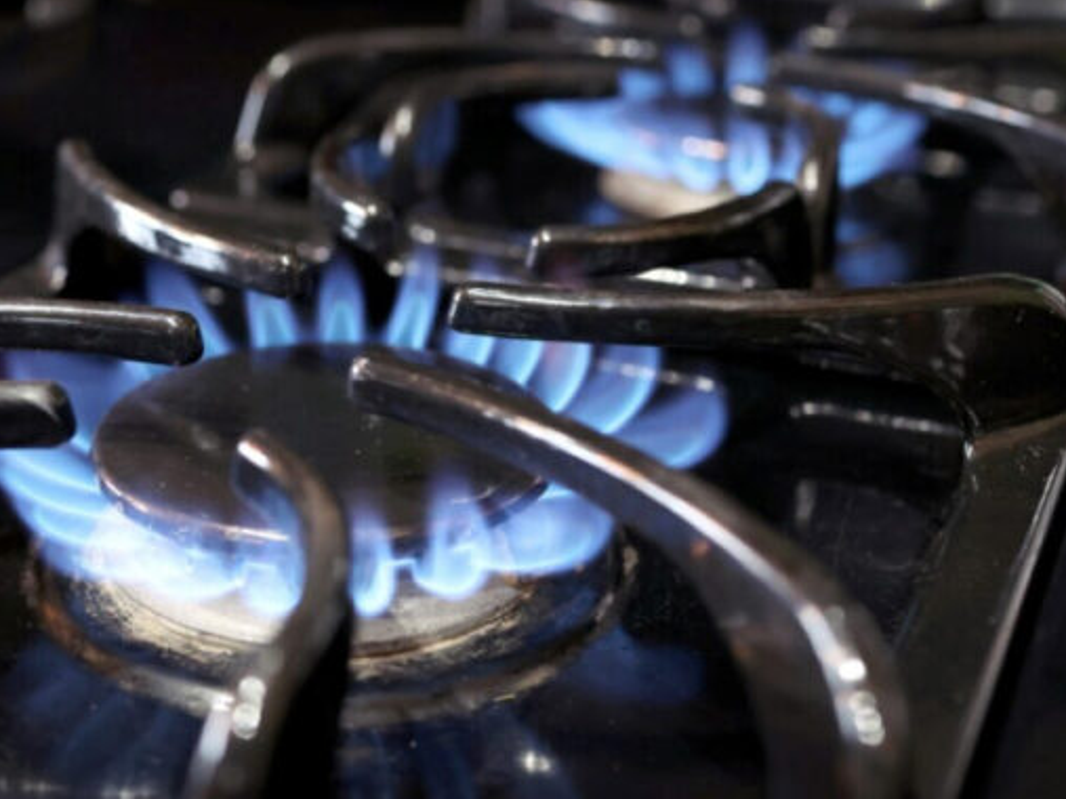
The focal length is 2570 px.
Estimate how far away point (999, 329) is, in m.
0.437
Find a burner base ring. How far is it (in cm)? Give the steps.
Position in the image: (375, 669)
Edge pixels: (59, 644), (619, 615)
Size in pixels = √((619 − 59)² + (644 − 615)²) = 561 px
Physical size ≈ 9.0 cm
Depth = focal length × physical size / size in pixels = 2570 × 9.0 / 561 = 41.2 cm
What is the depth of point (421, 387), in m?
0.388
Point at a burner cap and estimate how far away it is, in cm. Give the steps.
Position in the image: (312, 421)
Edge pixels: (97, 434), (543, 484)
Size in pixels = √((543 − 97)² + (484 − 434)²) = 449 px
Physical size ≈ 7.5 cm
Depth = focal length × physical size / size in pixels = 2570 × 7.5 / 449 = 42.9 cm
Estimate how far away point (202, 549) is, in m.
0.411
